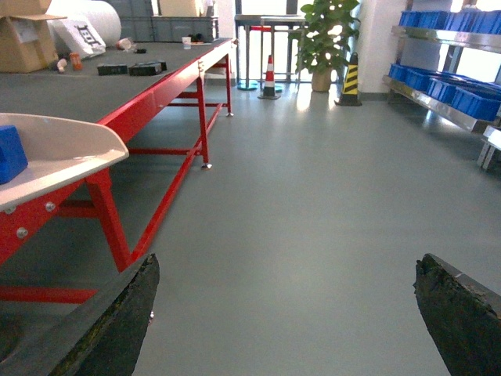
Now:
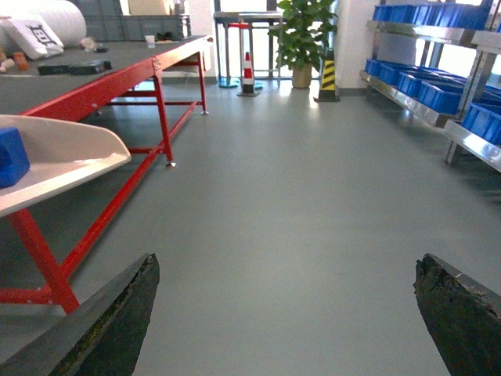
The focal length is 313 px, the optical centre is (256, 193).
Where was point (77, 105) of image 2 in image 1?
[149, 106]
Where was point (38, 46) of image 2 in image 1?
[85, 46]
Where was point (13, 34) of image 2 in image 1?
[63, 34]
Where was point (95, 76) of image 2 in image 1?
[155, 77]
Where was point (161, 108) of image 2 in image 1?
[202, 110]
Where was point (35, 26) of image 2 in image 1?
[82, 26]
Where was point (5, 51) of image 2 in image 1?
[56, 51]
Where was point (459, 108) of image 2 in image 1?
[497, 115]
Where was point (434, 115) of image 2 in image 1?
[471, 121]
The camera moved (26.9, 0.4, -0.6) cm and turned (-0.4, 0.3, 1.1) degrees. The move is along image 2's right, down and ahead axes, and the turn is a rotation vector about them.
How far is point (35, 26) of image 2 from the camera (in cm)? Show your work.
In image 1: (82, 26)
Lens distortion: small
Without the rotation = (82, 26) rotated by (0.4, -0.3, -1.1) degrees = (76, 26)
Shift in x = 76 − 35 = 41 px
Pixels from centre = 76 − 256 = -180 px
Depth = (focal length × move right − pixels from centre × move ahead) / shift = (313 × 26.9 − (-180) × (-0.6)) / 41 = (8419.7 − 108) / 41 = 8311.7 / 41 = 202.7 cm
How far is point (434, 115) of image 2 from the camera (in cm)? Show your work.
In image 1: (471, 121)
Lens distortion: small
Without the rotation = (471, 121) rotated by (0.4, -0.3, -1.1) degrees = (468, 115)
Shift in x = 468 − 434 = 34 px
Pixels from centre = 468 − 256 = 212 px
Depth = (focal length × move right − pixels from centre × move ahead) / shift = (313 × 26.9 − 212 × (-0.6)) / 34 = (8419.7 − (-127.2)) / 34 = 8546.9 / 34 = 251.4 cm
